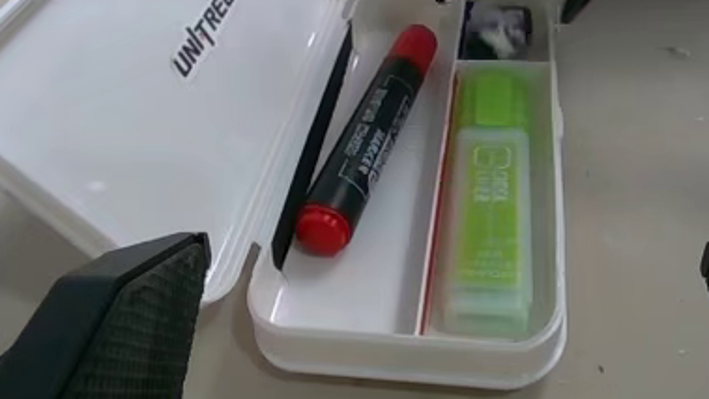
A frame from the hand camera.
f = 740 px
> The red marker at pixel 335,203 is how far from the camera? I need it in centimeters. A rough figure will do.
Close to 22 cm.
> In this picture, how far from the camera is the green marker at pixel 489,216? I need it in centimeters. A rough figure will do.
About 22 cm from the camera.
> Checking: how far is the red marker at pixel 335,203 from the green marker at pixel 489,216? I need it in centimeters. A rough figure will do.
That's roughly 5 cm.
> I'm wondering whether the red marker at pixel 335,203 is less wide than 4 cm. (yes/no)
yes
